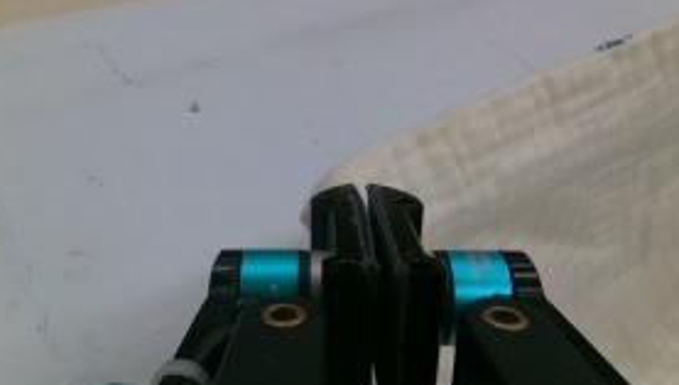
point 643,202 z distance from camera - 0.216 m
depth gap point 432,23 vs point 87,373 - 0.175 m
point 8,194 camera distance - 0.198 m
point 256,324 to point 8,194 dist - 0.176 m
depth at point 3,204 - 0.195 m
